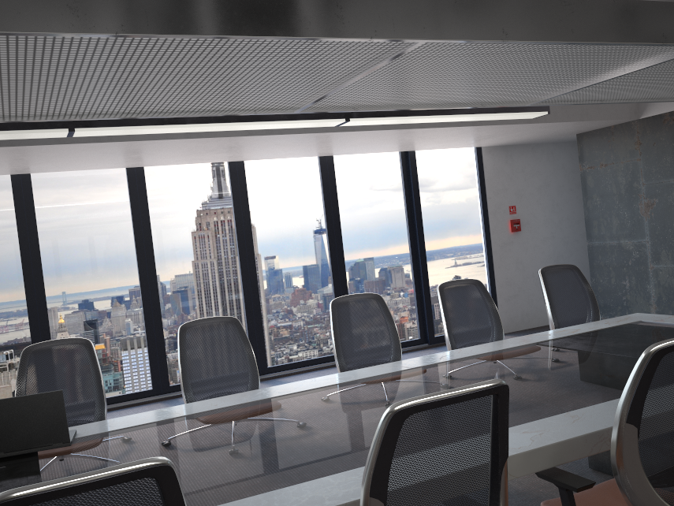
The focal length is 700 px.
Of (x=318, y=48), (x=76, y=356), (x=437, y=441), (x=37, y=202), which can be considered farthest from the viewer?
(x=37, y=202)

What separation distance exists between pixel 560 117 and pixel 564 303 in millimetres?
2967

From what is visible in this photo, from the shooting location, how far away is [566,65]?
11.5ft

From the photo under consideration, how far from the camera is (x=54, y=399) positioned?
3.19 m

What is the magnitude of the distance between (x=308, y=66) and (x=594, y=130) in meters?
6.74

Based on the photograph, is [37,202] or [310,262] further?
[310,262]

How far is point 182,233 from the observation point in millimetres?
7830

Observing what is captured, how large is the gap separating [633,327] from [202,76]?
343 cm

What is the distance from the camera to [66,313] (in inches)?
287

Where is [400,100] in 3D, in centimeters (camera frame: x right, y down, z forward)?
(36, -86, 397)

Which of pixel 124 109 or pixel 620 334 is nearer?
pixel 124 109

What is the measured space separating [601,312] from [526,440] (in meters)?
6.87

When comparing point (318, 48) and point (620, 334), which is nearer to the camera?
point (318, 48)

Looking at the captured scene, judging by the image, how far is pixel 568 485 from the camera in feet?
8.03

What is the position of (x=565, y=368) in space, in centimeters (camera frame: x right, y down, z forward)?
(123, 62, 378)

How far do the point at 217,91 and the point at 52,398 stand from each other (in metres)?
1.60

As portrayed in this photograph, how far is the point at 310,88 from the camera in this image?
133 inches

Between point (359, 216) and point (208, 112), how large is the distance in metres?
5.20

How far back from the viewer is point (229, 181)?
807 cm

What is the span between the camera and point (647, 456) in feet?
7.90

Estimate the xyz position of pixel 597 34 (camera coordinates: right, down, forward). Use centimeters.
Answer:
(112, -94, 301)

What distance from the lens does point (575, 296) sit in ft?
18.0

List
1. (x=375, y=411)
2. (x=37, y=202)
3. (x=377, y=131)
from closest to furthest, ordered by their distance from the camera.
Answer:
(x=375, y=411)
(x=377, y=131)
(x=37, y=202)
